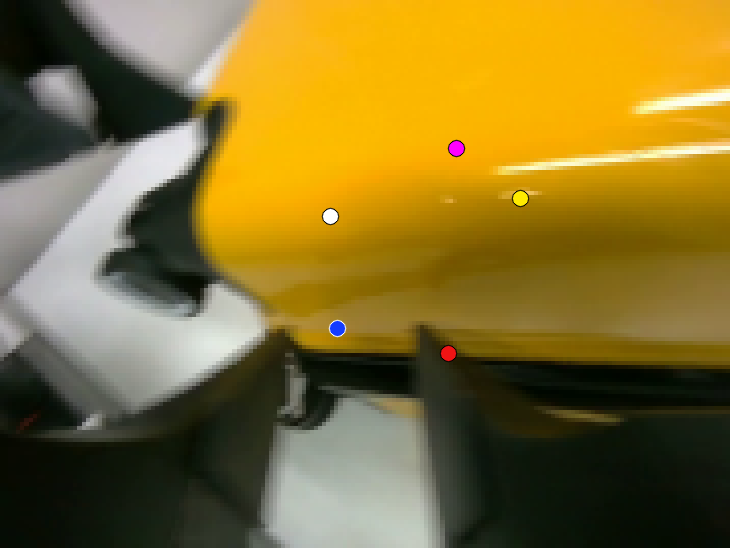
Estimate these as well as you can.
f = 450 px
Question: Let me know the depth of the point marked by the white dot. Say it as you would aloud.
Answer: Thirteen centimetres

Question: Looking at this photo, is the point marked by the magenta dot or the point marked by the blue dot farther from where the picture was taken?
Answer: The point marked by the blue dot

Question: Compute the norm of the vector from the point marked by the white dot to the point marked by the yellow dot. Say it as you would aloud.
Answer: Five centimetres

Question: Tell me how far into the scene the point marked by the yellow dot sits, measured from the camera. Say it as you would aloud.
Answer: Ten centimetres

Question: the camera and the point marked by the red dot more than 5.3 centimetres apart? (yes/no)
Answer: Yes

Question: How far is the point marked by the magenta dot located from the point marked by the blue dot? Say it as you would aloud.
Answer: Eight centimetres

